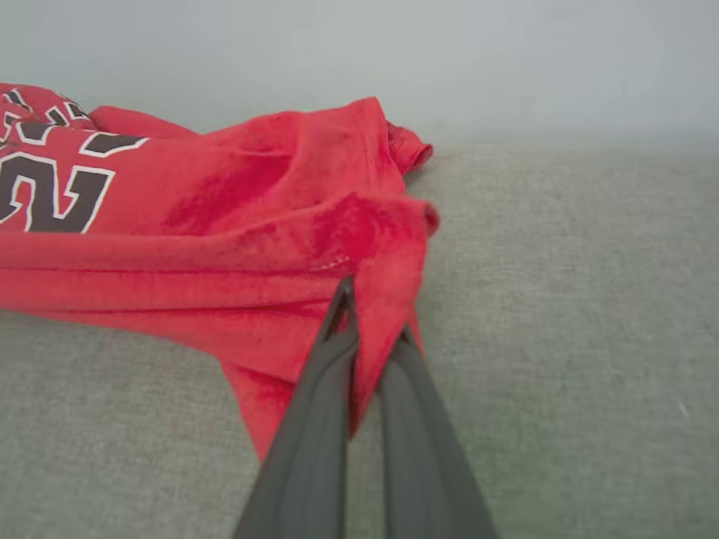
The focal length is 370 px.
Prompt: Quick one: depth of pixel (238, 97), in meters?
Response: 0.342

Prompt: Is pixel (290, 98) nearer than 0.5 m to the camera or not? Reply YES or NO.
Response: YES

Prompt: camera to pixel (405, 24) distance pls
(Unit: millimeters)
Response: 274

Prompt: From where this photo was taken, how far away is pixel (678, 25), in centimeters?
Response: 24.9

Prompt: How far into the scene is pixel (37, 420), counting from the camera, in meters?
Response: 0.132

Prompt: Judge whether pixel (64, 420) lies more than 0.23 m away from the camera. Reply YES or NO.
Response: NO

